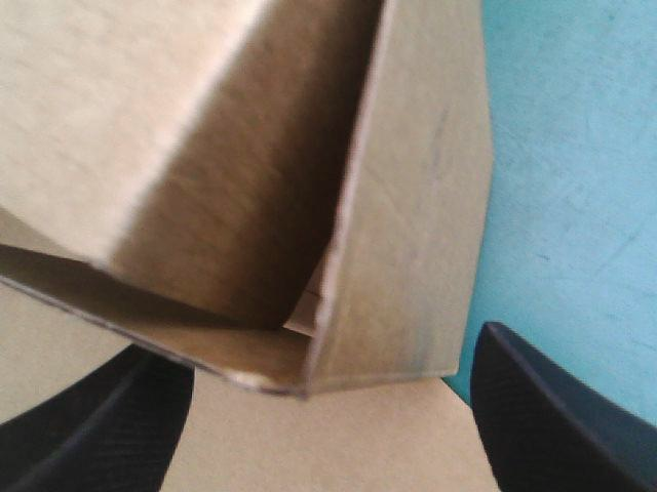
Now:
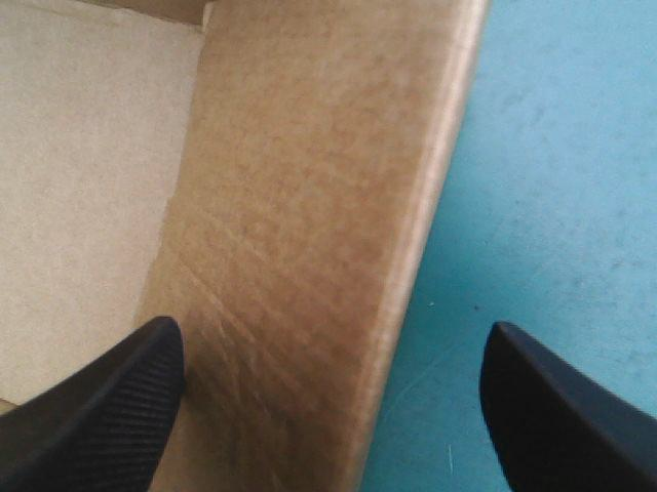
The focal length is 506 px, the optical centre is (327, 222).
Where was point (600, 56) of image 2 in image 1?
out of view
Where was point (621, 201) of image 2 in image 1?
out of view
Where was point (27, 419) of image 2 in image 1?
on the gripper
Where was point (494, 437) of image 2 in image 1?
on the gripper
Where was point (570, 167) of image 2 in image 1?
out of view
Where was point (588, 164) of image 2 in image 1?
out of view
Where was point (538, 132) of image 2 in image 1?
out of view
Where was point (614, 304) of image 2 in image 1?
out of view
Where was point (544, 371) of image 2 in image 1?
on the gripper
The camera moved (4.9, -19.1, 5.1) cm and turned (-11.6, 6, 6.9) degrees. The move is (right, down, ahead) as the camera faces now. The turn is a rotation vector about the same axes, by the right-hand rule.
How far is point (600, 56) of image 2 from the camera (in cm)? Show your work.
Match in image 1: out of view, so can't triangulate
Depth by eye ≈ 17.2 cm
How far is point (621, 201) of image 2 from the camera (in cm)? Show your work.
Match in image 1: out of view, so can't triangulate
Depth by eye ≈ 17.1 cm
